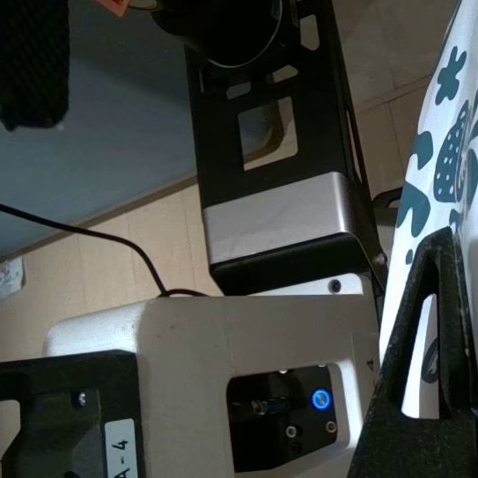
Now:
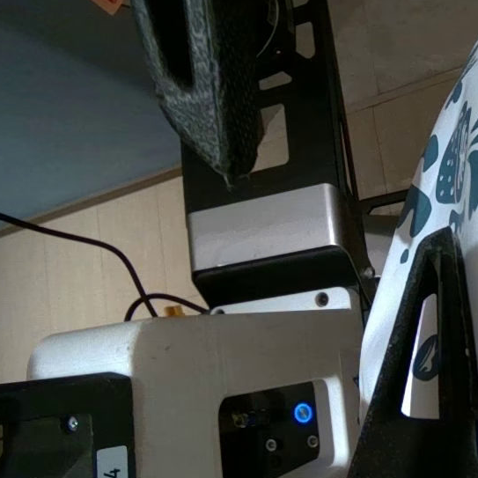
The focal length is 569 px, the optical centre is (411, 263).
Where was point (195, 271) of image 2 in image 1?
[212, 265]
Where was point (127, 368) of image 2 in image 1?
[132, 345]
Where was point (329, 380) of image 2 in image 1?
[342, 364]
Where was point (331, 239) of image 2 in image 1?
[341, 227]
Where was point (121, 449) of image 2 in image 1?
[128, 422]
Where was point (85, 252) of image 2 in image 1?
[118, 258]
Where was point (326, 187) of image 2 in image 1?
[334, 175]
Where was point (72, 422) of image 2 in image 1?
[82, 398]
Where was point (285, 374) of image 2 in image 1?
[296, 357]
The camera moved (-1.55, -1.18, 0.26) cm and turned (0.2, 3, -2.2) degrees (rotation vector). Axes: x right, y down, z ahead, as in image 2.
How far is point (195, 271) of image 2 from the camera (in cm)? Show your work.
In image 1: (212, 265)
Lens distortion: small
With the camera's turn undone = (212, 265) rotated by (-0.2, -3, 2.2) degrees = (178, 259)
Disparity in x = 178 - 195 = -17 px
Pixels from centre = 178 - 411 = -233 px
Depth = (focal length * move right - pixels from centre * move ahead) / disparity = (569 * (-1.55) - (-233) * 0.26) / (-17) = (-881.95 - (-60.58)) / (-17) = -821.37 / (-17) = 48.3 cm
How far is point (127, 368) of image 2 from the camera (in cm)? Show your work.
In image 1: (132, 345)
Lens distortion: small
With the camera's turn undone = (132, 345) rotated by (-0.2, -3, 2.2) degrees = (91, 338)
Disparity in x = 91 - 127 = -36 px
Pixels from centre = 91 - 411 = -320 px
Depth = (focal length * move right - pixels from centre * move ahead) / disparity = (569 * (-1.55) - (-320) * 0.26) / (-36) = (-881.95 - (-83.2)) / (-36) = -798.75 / (-36) = 22.2 cm
